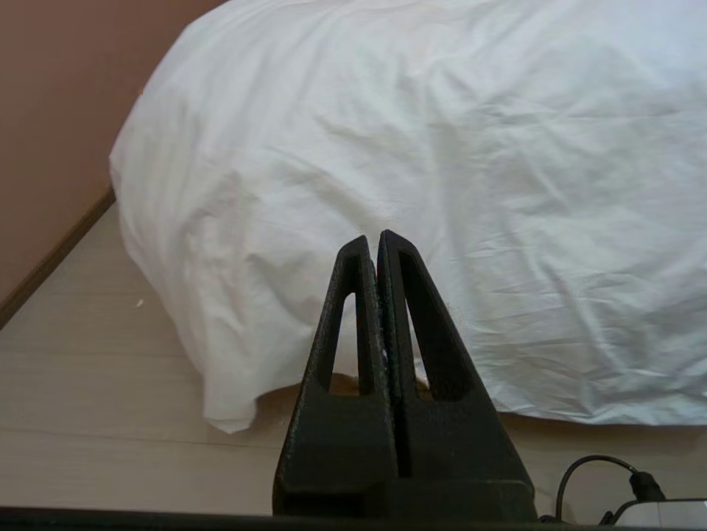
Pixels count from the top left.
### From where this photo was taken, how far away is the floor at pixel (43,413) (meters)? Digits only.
0.905

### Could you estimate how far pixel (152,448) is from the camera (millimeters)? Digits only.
830

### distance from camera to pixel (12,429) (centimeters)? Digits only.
88.0

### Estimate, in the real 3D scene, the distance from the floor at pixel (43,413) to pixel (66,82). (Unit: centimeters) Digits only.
99.3

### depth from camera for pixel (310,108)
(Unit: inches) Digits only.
20.0

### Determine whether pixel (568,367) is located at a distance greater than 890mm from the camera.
No

